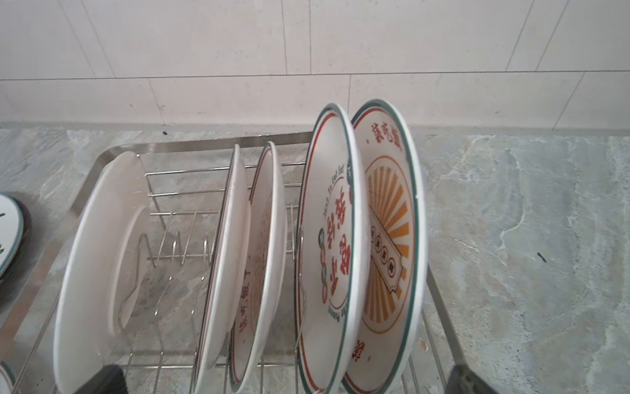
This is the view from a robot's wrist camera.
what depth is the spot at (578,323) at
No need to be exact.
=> It's roughly 34 cm from the lens.
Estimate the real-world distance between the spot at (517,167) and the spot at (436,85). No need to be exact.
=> Best guess: 15 cm.
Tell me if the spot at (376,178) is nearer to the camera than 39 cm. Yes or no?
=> Yes
